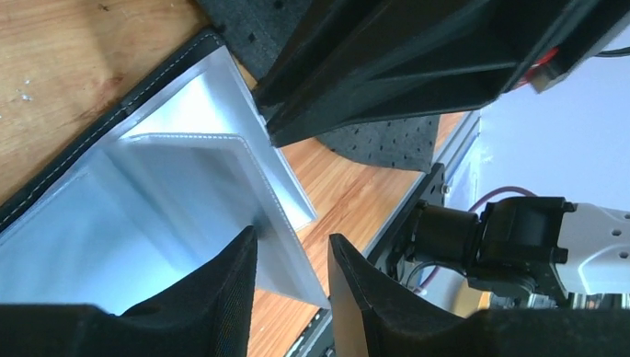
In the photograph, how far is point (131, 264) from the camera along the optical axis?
148 mm

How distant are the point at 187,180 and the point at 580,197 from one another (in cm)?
68.9

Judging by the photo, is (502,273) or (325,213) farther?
(502,273)

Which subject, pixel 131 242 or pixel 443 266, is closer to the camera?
pixel 131 242

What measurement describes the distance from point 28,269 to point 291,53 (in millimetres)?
106

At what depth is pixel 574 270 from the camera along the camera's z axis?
1.038ft

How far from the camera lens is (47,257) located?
0.12 meters

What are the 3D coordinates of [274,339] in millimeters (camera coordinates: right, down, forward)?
(-27, 106, 258)

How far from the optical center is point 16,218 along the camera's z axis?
117mm

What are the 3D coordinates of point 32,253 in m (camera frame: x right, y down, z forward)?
(-0.088, 0.023, 0.117)

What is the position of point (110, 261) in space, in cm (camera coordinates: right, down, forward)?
(-7.5, 3.1, 14.1)

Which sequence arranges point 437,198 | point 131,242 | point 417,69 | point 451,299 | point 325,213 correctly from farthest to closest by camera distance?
point 451,299 > point 437,198 > point 325,213 > point 131,242 > point 417,69

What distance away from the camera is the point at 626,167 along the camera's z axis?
0.59 m

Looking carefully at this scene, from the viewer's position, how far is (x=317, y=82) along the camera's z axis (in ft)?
0.39

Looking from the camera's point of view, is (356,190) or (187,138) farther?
(356,190)

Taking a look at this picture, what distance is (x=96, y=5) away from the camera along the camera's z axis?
0.438ft

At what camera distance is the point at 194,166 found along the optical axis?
0.14 m

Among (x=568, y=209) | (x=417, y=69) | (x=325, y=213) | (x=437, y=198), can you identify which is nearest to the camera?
(x=417, y=69)

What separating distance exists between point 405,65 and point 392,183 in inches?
10.74

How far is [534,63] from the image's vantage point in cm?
12.8

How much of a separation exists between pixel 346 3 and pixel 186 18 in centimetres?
8.2

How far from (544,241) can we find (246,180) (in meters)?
0.31
